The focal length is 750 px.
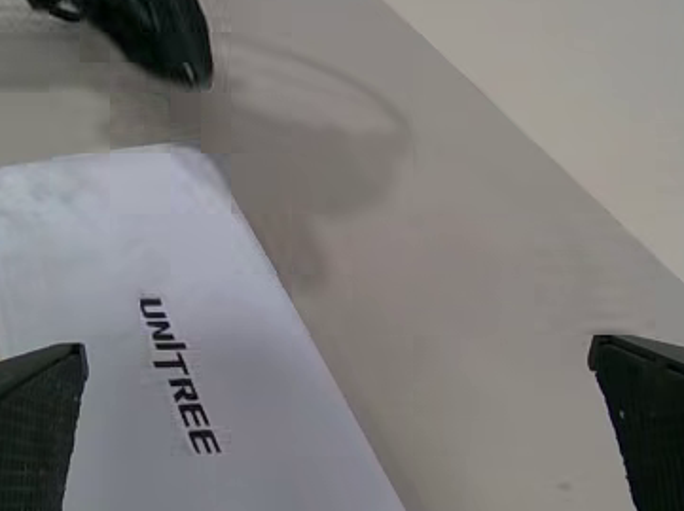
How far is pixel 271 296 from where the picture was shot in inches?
10.22

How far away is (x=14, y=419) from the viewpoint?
0.074m

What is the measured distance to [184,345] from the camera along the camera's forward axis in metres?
0.236

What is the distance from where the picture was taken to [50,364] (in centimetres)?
8.7

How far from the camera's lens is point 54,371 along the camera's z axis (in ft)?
0.287

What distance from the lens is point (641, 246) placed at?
0.349 m

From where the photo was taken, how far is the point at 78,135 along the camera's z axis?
30.8 centimetres

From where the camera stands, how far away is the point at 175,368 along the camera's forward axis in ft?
0.751

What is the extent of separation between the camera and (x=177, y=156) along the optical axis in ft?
0.973
